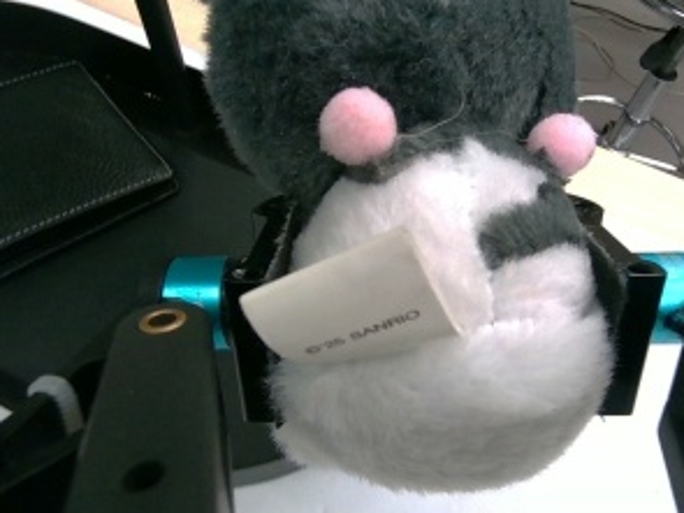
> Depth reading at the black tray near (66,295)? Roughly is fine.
20 centimeters
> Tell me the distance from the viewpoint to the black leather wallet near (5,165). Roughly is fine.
22 centimeters
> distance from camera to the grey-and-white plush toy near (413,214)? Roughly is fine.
7 centimeters
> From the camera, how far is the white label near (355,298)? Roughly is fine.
7 centimeters
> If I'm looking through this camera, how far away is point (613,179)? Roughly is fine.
28 centimeters
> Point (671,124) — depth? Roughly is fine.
126 centimeters
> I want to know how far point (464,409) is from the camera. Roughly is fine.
7 centimeters
